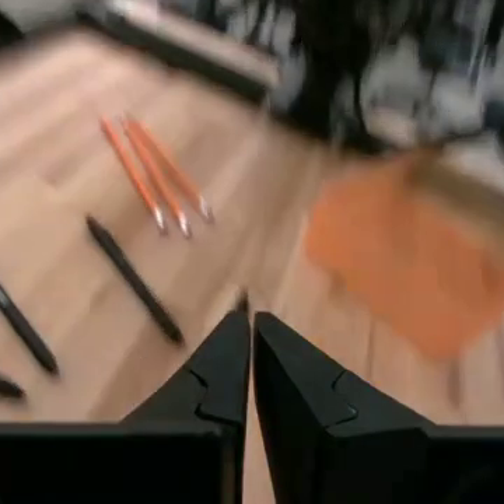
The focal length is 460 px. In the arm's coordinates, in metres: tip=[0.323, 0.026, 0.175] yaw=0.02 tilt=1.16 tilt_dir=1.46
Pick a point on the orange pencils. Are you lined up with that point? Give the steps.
Orange pencils: pixel (154, 174)
Where the gripper would land if lowered straight down: below the image
Offset right in the image ≈ -0.021 m
Offset up in the image ≈ 0.333 m
Image right, in the arm's axes = (cos(yaw), sin(yaw)) = (cos(0.02), sin(0.02)) = (1.000, 0.020)
Image up, in the arm's axes = (-sin(yaw), cos(yaw)) = (-0.020, 1.000)
Move = offset right * image right + offset up * image up = -0.021 * (1.000, 0.020) + 0.333 * (-0.020, 1.000) = (-0.028, 0.333) m
Target = tip + move = (0.323, 0.026) + (-0.028, 0.333) = (0.295, 0.359) m
Distance to move = sqrt((-0.028)^2 + 0.333^2) = 0.334 m
Lined up (within 0.02 m)? 0.334 >= 0.02, so no
